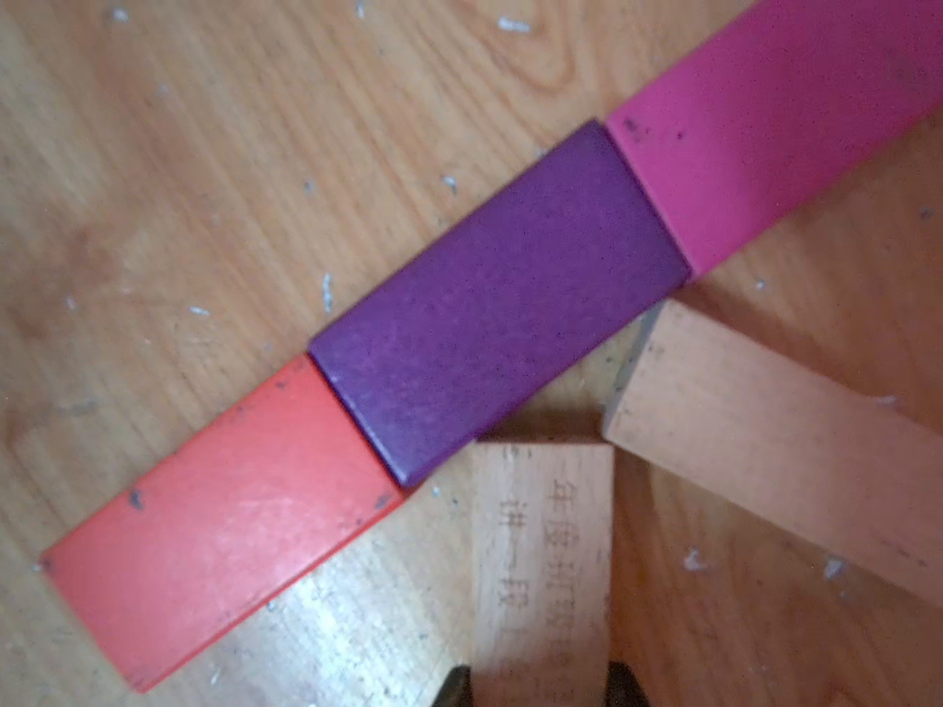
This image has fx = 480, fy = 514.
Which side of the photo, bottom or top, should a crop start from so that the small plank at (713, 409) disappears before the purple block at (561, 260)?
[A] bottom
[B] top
A
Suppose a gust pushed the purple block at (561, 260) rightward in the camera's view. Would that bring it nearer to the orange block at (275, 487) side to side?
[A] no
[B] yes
A
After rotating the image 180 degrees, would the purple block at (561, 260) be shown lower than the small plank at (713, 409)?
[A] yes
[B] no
A
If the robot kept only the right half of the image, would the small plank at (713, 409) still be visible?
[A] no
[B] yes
B
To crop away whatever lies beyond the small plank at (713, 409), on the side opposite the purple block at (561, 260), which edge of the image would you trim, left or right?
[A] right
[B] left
A
